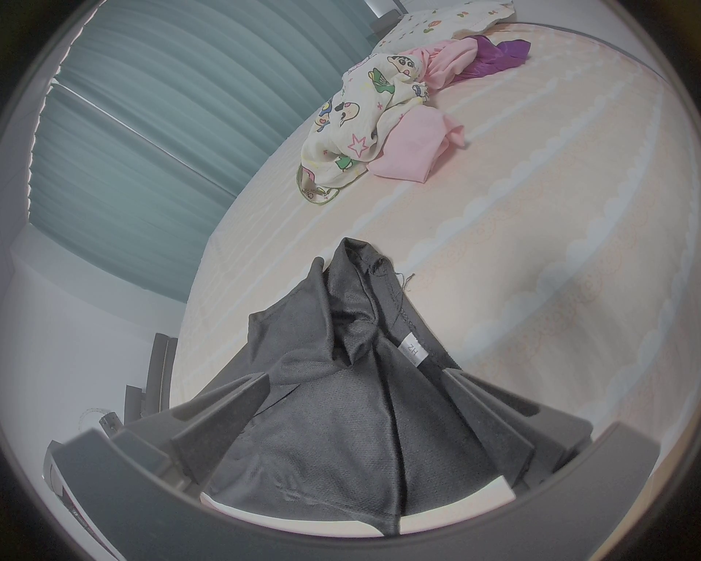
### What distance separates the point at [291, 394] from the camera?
15.0 centimeters

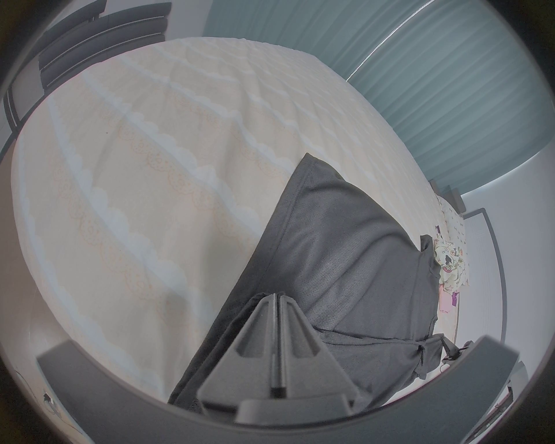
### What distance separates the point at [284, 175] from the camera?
15.9 centimeters

